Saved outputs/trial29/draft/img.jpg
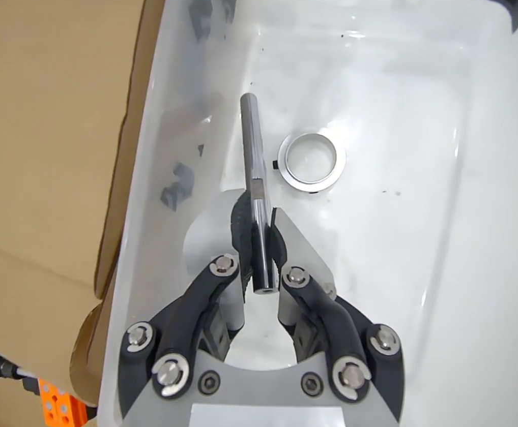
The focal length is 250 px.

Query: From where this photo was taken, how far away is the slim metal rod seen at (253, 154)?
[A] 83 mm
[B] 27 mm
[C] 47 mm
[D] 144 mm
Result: [D] 144 mm
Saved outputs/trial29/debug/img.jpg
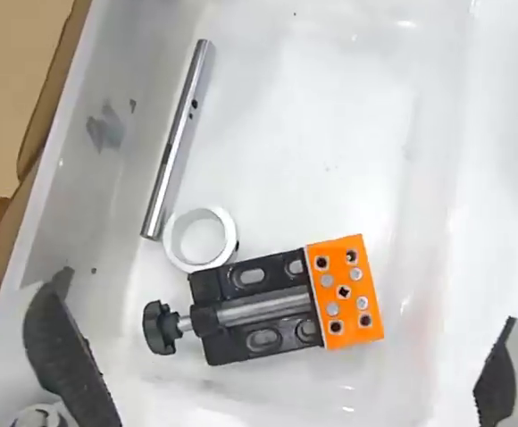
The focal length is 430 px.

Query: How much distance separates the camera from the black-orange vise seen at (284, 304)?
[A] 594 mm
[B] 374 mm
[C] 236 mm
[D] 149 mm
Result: [C] 236 mm
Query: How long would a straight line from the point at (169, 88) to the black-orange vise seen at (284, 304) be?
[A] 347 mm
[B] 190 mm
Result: [B] 190 mm
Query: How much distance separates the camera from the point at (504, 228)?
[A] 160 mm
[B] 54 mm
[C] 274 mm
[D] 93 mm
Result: [C] 274 mm
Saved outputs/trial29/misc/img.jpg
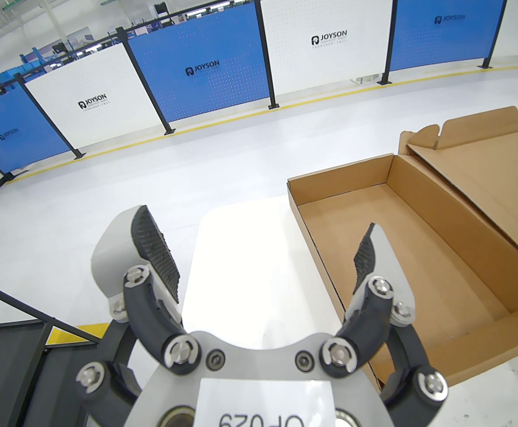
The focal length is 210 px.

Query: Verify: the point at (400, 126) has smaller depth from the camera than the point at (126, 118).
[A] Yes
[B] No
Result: [A] Yes
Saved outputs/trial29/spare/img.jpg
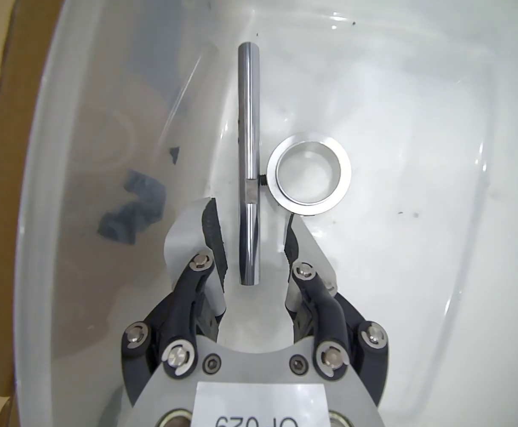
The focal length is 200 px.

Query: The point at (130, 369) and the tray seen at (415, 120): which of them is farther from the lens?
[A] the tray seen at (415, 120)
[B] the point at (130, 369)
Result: [A] the tray seen at (415, 120)
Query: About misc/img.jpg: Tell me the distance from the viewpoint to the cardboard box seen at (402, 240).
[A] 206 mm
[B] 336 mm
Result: [B] 336 mm
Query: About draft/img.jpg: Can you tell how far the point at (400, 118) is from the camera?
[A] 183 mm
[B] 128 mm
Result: [A] 183 mm
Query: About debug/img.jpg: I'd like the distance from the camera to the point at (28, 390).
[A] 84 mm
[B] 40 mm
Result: [A] 84 mm
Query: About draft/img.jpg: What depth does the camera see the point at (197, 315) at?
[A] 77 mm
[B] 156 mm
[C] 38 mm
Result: [A] 77 mm
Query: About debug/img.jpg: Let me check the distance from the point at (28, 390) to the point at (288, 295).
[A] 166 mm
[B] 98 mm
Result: [A] 166 mm
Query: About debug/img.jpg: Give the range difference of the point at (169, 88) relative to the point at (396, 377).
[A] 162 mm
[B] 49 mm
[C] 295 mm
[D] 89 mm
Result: [D] 89 mm
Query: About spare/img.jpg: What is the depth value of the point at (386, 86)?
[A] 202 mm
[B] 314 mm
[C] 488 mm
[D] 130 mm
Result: [D] 130 mm
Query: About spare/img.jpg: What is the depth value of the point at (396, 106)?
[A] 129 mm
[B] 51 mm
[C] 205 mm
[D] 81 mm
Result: [A] 129 mm
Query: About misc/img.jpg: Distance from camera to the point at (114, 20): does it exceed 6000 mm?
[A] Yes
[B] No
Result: [B] No
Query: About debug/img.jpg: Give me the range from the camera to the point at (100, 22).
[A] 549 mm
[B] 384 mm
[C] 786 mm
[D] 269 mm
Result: [D] 269 mm
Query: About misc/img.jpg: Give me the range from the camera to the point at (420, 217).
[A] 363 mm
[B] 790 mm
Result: [A] 363 mm
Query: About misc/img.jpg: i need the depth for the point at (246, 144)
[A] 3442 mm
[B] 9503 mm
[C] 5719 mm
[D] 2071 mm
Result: [D] 2071 mm
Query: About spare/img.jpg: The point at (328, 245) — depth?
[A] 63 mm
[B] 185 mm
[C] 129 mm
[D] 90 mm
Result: [C] 129 mm
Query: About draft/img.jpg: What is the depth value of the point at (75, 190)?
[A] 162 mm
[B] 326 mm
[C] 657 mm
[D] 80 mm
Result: [A] 162 mm
